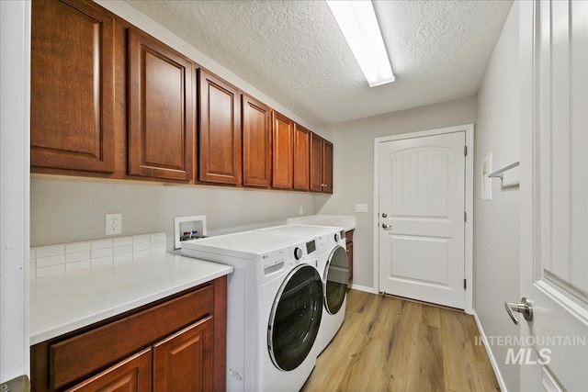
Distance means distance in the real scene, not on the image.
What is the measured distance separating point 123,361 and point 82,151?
0.82 meters

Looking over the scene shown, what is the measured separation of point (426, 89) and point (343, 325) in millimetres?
2431

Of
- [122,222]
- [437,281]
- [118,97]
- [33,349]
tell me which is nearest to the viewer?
[33,349]

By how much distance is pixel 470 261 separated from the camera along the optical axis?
243 centimetres

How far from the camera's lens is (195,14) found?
1.36m

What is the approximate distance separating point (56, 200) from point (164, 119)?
0.65 metres

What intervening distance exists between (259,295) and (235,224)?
1.09 metres

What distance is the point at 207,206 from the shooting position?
1.88 metres

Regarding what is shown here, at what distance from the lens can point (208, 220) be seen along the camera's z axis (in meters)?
1.88

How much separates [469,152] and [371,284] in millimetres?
1882

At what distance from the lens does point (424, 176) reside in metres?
2.66

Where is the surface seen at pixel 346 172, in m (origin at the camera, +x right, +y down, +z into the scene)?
(0.73, -0.33, 3.18)

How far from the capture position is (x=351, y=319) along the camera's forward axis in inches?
92.3

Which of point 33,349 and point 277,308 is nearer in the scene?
point 33,349

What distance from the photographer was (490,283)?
5.82 ft

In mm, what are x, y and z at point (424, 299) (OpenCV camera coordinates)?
(1507, 1195, 2666)

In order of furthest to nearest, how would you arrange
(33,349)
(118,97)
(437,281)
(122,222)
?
(437,281) → (122,222) → (118,97) → (33,349)

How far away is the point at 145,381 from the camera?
872 mm

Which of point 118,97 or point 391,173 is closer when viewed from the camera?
point 118,97

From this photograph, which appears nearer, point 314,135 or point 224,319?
point 224,319

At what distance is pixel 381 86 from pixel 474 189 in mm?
1434

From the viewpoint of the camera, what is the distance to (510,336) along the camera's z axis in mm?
1349

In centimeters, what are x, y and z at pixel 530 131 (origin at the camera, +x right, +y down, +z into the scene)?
(65, -18, 64)
